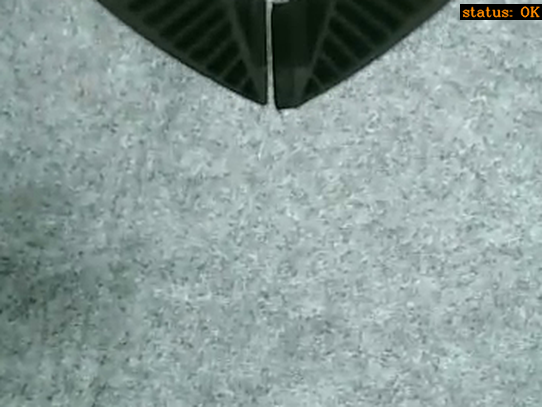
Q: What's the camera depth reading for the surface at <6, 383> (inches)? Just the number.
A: 6.7
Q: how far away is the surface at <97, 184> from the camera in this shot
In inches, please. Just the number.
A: 7.3
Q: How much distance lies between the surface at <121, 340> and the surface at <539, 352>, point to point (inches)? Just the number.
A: 4.5
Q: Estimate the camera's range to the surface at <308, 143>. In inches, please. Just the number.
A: 7.9
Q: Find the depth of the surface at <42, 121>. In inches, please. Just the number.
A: 7.4
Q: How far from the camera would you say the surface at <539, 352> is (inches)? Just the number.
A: 7.7
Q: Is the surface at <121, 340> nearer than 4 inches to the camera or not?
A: no
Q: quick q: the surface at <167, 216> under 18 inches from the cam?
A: yes
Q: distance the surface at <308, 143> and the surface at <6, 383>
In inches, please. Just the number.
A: 4.1
